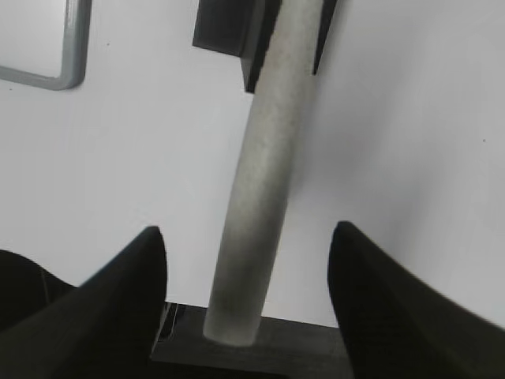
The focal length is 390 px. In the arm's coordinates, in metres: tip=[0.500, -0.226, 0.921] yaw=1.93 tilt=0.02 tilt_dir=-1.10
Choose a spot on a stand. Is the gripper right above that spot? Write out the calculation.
Stand: pixel (230, 24)
Going straight down, the gripper lands at: (250, 256)
Error right in the image ≈ -0.012 m
Error up in the image ≈ 0.059 m
Image right, in the arm's axes = (cos(yaw), sin(yaw)) = (cos(1.93), sin(1.93)) = (-0.352, 0.936)
Image up, in the arm's axes = (-sin(yaw), cos(yaw)) = (-0.936, -0.352)
Move = error right × image right + error up × image up = -0.012 × (-0.352, 0.936) + 0.059 × (-0.936, -0.352) = (-0.051, -0.032) m
Goal = tip + move = (0.500, -0.226) + (-0.051, -0.032) = (0.449, -0.258) m
Distance to move = √((-0.051)² + (-0.032)²) = 0.060 m
Lined up (within 0.02 m)? 0.060 ≥ 0.02, so no
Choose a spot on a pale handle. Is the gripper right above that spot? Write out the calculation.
Pale handle: pixel (264, 174)
Going straight down, the gripper lands at: (250, 256)
Error right in the image ≈ 0.004 m
Error up in the image ≈ 0.027 m
Image right, in the arm's axes = (cos(yaw), sin(yaw)) = (cos(1.93), sin(1.93)) = (-0.352, 0.936)
Image up, in the arm's axes = (-sin(yaw), cos(yaw)) = (-0.936, -0.352)
Move = error right × image right + error up × image up = 0.004 × (-0.352, 0.936) + 0.027 × (-0.936, -0.352) = (-0.027, -0.006) m
Goal = tip + move = (0.500, -0.226) + (-0.027, -0.006) = (0.473, -0.232) m
Distance to move = √((-0.027)² + (-0.006)²) = 0.028 m
Lined up (within 0.02 m)? 0.028 ≥ 0.02, so no
